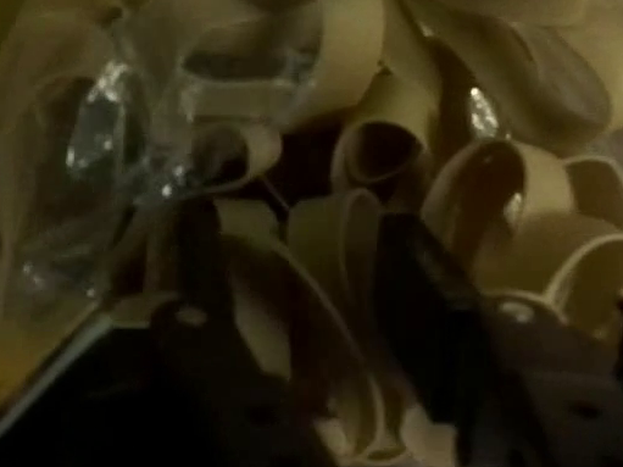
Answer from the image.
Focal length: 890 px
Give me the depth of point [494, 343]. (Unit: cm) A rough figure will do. Roughly 12 cm.
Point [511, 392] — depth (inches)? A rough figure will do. Roughly 4 in.
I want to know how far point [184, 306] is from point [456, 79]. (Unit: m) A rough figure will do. Roughly 0.08 m.
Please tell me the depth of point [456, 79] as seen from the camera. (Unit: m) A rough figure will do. Roughly 0.17 m.
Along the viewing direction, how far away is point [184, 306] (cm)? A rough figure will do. Roughly 12 cm.
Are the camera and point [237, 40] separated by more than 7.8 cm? Yes.
